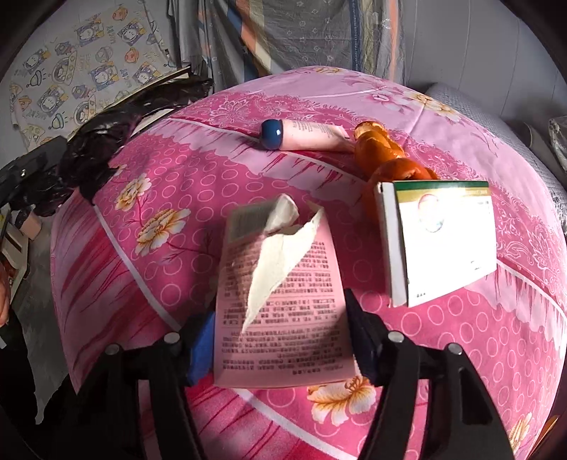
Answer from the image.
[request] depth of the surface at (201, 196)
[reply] 172 mm
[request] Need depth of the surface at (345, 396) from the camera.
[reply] 87 mm
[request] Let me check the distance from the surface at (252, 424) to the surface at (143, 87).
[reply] 2422 mm
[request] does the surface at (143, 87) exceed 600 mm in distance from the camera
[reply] Yes
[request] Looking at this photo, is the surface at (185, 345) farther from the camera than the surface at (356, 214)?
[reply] No
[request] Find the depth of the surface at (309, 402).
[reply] 87 mm
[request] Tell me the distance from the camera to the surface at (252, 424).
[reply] 80 mm
